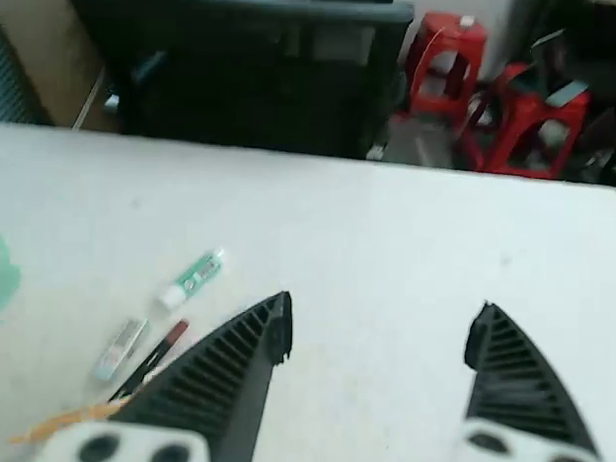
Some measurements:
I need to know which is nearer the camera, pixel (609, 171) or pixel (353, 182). Closer: pixel (353, 182)
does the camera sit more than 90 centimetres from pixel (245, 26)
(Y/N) N.
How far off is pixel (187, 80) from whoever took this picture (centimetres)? 62.9 centimetres, roughly.
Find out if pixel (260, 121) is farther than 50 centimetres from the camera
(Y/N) Y.
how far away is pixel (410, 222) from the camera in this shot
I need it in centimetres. The camera is 51.6 centimetres from pixel (410, 222).
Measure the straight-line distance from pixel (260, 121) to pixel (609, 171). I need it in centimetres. Approximately 154.1 centimetres.
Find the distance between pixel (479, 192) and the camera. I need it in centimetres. 56.6 centimetres or so.
